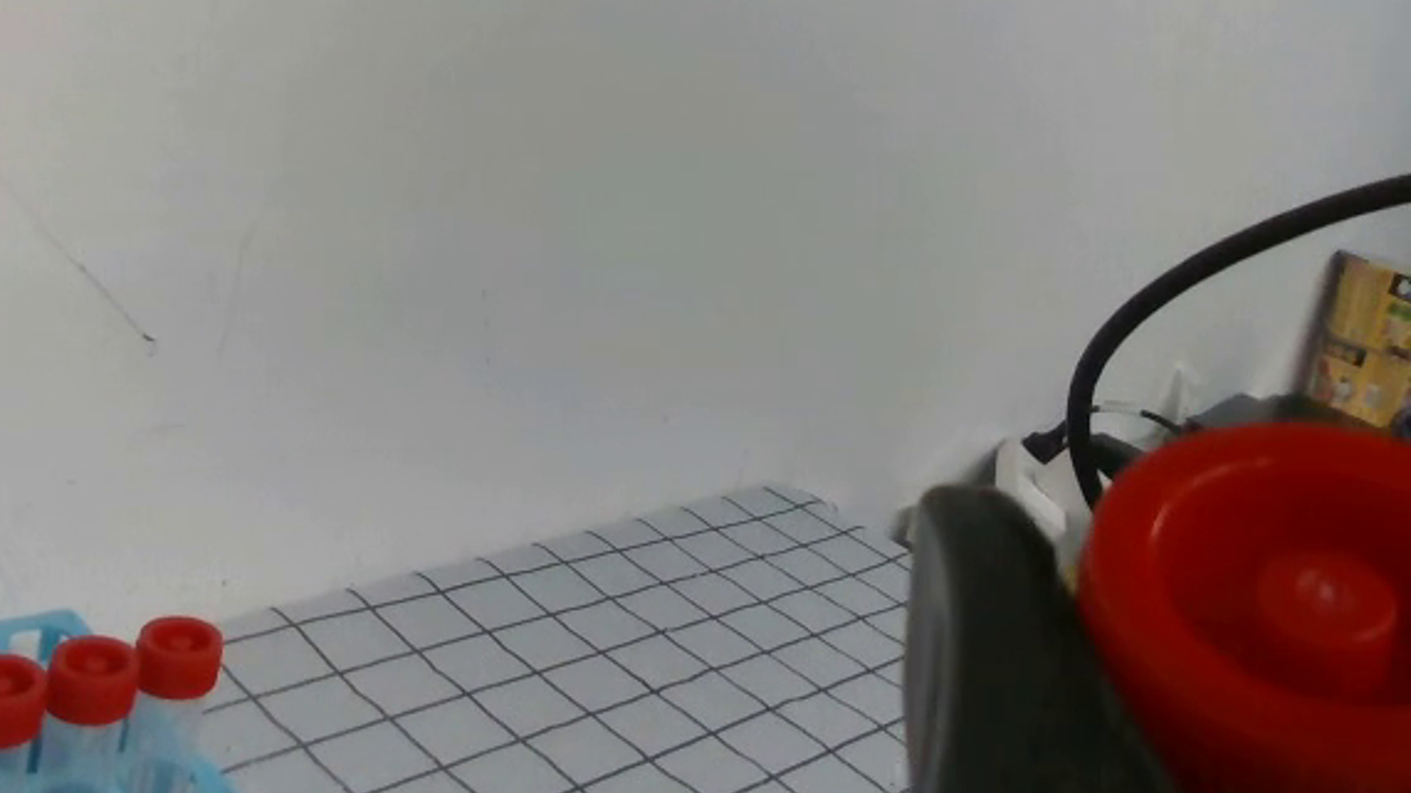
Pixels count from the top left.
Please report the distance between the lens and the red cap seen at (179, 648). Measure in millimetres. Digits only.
513
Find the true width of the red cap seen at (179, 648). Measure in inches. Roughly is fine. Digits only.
1
